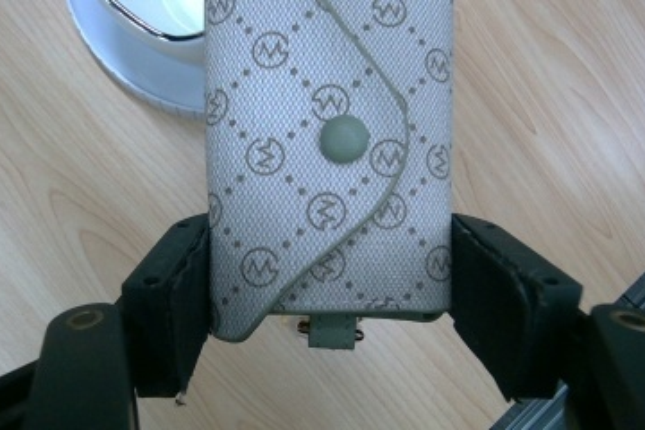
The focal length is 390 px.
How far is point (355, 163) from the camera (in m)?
0.084
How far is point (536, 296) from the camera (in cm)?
6.5
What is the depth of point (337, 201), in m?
0.084
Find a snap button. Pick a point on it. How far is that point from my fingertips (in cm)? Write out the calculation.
Where the fingertips would meet: at (329, 237), depth ≈ 11.2 cm
Snap button: at (326, 151), depth ≈ 8.3 cm
Ahead = object depth − fingertip depth = 8.3 − 11.2 = -2.9 cm
Right of the fingertips ≈ -0.3 cm
Down from the fingertips ≈ -2.0 cm
Straight-line distance = √(ahead² + right² + down²) = √((-2.9)² + (-0.3)² + (-2.0)²) = 3.5 cm
